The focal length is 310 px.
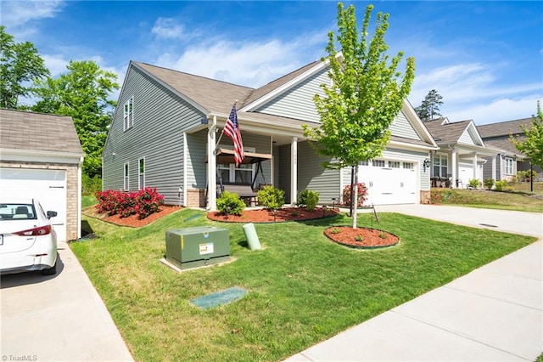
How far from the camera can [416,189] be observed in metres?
17.9

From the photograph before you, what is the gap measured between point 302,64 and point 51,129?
12.5 meters

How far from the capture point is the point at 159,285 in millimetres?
5254

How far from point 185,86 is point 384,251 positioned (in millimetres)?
11645

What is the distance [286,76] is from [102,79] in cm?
2605

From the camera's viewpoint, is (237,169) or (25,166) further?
(237,169)

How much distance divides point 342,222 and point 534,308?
5.63 meters

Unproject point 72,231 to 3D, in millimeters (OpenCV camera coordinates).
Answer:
(-5995, 1521, 9406)

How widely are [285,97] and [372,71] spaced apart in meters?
6.95

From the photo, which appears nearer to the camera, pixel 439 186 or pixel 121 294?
pixel 121 294

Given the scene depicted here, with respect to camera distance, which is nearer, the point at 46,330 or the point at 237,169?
the point at 46,330

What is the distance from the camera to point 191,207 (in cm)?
1234

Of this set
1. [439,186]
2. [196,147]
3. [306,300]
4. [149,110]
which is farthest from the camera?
[439,186]

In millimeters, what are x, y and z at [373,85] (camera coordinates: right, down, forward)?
(2451, -2288, 7484)

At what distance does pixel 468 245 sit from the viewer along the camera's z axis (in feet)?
24.7

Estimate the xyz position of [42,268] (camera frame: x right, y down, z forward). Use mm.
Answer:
(-3840, 1460, 5242)

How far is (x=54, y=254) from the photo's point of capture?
561 centimetres

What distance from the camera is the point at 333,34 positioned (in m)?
7.98

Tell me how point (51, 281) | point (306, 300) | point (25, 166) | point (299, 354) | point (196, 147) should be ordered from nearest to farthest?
point (299, 354) < point (306, 300) < point (51, 281) < point (25, 166) < point (196, 147)

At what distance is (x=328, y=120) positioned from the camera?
7.79 metres

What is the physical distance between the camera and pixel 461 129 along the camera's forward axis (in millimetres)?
22641

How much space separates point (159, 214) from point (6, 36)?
30479mm

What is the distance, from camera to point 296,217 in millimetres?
9828
